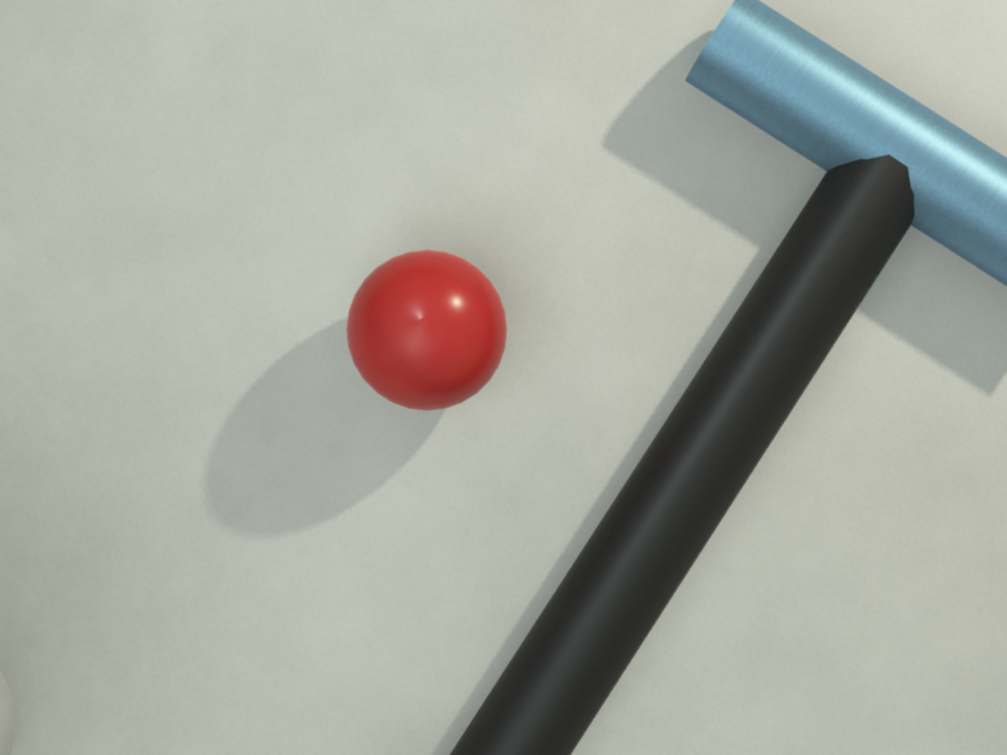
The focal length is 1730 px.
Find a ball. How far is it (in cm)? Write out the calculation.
Position in the image: (427, 329)
Endpoints: (370, 273), (483, 386)
Size in the image = √((483 - 370)² + (386 - 273)²) = 160 px
True size ≈ 3.8 cm
Distance from the camera = focal length · true size / size in the image = 1730 · 3.8 / 160 = 41.1 cm
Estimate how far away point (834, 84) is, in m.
0.423
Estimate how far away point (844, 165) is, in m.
0.428
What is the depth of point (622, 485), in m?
0.442
